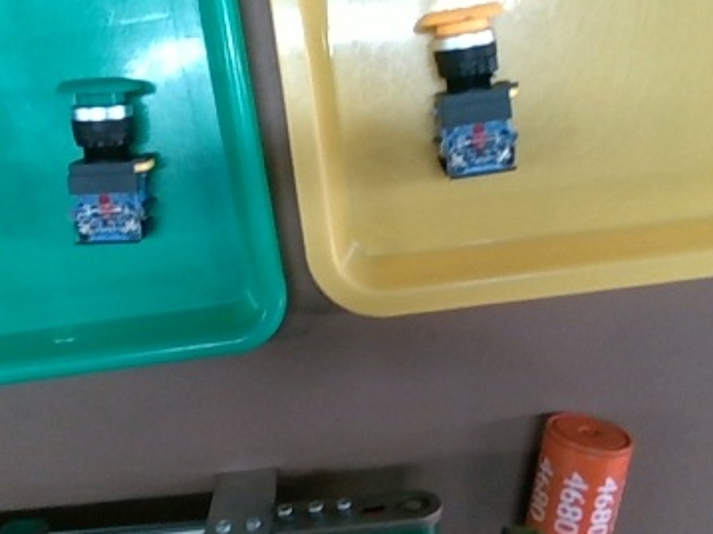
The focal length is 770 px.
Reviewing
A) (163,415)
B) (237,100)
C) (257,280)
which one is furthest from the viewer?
(163,415)

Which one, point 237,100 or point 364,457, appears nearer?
point 237,100

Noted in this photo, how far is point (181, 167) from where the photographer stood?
0.392 meters

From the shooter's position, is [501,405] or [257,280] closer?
[257,280]

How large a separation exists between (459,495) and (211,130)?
0.244 m

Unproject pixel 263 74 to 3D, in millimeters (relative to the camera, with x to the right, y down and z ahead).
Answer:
(-47, -96, 382)

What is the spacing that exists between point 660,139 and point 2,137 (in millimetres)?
336

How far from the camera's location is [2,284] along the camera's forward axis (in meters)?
0.403

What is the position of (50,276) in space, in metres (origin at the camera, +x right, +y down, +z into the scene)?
(-0.163, 0.005, 0.403)

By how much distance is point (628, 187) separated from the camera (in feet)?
1.320

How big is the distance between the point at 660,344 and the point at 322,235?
194 millimetres

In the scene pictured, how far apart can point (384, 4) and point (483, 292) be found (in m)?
0.150

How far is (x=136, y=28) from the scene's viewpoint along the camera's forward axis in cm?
37.6

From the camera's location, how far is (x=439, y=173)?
1.304 ft

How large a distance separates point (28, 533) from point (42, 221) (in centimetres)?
28.6

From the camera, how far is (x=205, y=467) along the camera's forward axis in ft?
1.408

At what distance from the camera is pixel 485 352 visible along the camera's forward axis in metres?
0.418

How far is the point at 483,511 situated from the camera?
440 mm

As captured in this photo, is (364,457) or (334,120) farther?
(364,457)

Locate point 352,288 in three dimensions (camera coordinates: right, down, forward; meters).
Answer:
(-0.002, 0.011, 0.383)

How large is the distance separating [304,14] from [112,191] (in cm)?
12.4

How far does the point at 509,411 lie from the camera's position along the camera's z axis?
42.6cm

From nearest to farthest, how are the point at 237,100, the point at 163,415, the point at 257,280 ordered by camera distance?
the point at 237,100 < the point at 257,280 < the point at 163,415
